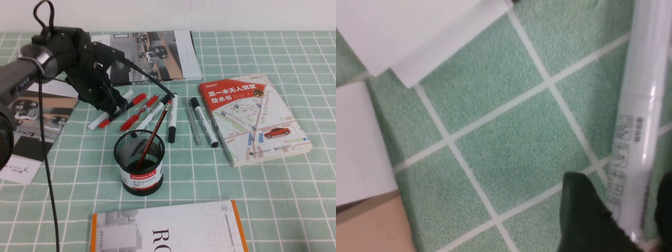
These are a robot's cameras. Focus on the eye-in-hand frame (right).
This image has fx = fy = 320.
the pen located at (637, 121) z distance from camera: 12 cm
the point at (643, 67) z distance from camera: 12 cm
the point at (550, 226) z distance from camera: 13 cm
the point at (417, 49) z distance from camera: 12 cm
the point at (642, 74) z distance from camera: 12 cm
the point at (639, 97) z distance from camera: 12 cm
